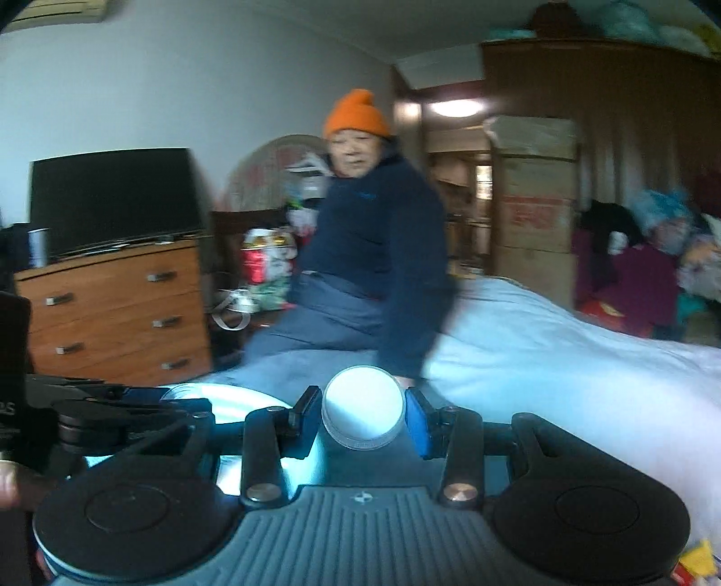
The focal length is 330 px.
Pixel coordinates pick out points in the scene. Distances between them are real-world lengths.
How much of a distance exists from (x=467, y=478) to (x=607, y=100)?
2351 millimetres

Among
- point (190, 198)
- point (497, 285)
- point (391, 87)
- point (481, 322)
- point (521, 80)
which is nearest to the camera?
point (481, 322)

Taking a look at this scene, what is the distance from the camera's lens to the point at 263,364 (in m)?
0.879

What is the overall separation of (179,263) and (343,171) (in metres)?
0.805

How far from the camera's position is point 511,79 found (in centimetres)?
168.8

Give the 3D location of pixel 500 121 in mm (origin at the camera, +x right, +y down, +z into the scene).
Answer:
(747, -1065, 1505)

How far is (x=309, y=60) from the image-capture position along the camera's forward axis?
6.161ft

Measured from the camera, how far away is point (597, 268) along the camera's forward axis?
129.8cm

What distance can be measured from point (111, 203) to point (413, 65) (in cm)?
259.7

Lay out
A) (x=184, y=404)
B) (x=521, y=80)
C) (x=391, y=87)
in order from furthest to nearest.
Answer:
(x=391, y=87) > (x=521, y=80) > (x=184, y=404)

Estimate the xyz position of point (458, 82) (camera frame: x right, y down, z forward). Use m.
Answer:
(0.781, -1.927, 2.205)

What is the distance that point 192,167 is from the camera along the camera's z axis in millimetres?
1479

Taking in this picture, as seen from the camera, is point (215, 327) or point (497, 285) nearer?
point (497, 285)

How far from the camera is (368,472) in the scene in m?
0.511

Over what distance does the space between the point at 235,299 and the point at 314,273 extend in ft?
2.434

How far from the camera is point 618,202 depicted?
1.458 m

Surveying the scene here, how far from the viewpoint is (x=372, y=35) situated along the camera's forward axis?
196.6 centimetres

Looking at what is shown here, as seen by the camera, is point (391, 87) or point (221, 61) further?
point (391, 87)

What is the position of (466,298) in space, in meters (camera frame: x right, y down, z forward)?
(0.305, -0.051, 0.970)

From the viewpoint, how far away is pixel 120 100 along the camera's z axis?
3.626 ft

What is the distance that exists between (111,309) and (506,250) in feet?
6.072

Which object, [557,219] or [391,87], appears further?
[391,87]

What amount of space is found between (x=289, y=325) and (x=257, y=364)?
17.5cm
